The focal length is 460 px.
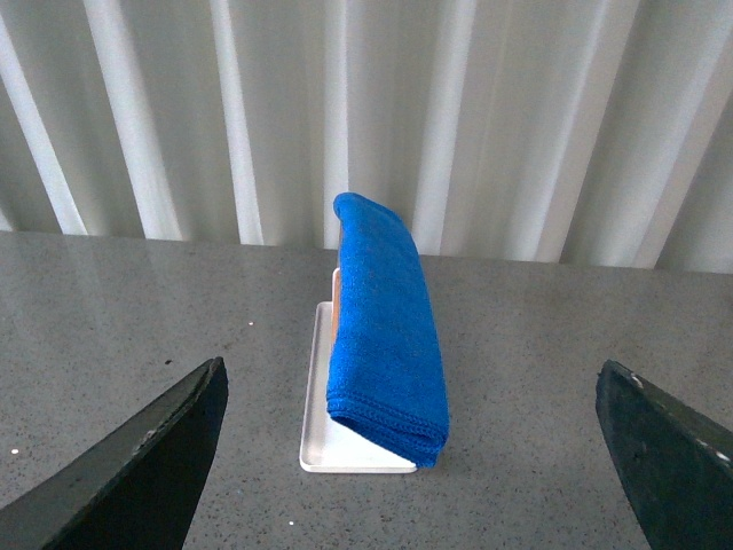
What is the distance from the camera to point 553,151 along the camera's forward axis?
0.643m

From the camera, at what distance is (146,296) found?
618mm

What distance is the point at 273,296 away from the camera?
62.8 cm

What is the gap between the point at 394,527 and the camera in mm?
358

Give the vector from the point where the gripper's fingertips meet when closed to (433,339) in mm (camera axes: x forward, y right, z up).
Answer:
(283, 47, -27)

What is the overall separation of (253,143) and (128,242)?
0.286 metres

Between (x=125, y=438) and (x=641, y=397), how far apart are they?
0.299 ft

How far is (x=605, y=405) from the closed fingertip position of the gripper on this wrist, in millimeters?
43

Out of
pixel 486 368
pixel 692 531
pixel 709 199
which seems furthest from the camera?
pixel 709 199

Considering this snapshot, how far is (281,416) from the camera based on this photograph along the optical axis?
45.0cm

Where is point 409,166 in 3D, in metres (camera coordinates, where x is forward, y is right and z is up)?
(0.693, 0.065, 0.175)

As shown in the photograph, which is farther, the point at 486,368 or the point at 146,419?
the point at 486,368

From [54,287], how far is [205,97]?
1.120 feet

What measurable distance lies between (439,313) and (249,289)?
26.5cm

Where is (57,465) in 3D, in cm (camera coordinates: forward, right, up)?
(39.4, -26.9, -16.0)

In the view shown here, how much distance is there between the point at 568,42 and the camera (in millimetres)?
570

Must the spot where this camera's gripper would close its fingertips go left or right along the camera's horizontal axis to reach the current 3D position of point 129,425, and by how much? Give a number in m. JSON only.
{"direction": "left", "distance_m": 0.048}

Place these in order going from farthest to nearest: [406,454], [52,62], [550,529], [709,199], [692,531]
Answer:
[709,199] > [52,62] > [550,529] > [406,454] > [692,531]

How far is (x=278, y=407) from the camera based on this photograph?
459 millimetres

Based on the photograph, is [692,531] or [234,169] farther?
[234,169]

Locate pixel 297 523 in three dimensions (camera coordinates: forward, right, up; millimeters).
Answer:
(357, -55, -190)

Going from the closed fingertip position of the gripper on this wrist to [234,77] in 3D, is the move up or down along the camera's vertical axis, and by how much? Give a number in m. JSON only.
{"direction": "up", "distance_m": 0.289}

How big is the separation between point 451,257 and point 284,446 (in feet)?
1.437

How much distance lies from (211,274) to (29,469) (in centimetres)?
33.5

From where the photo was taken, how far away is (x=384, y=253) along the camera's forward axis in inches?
17.50

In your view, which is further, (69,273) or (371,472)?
(69,273)

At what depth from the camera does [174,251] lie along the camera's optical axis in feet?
2.392
